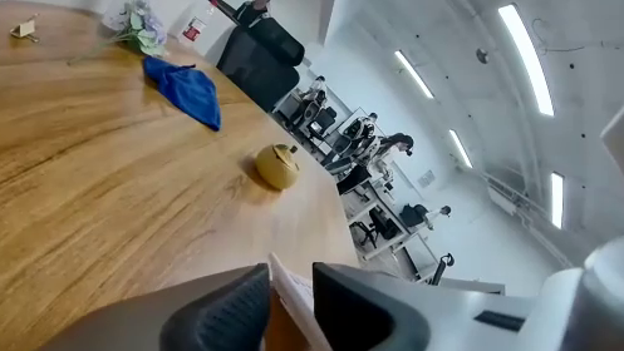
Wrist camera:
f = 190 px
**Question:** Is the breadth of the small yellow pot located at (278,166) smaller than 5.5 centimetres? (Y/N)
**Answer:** N.

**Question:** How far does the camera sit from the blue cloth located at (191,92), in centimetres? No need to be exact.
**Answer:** Roughly 37 centimetres from the viewpoint.

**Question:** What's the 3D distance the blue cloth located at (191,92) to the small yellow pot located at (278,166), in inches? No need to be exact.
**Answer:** I'd say 10 inches.

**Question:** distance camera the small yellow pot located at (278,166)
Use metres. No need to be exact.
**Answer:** Roughly 0.36 metres.

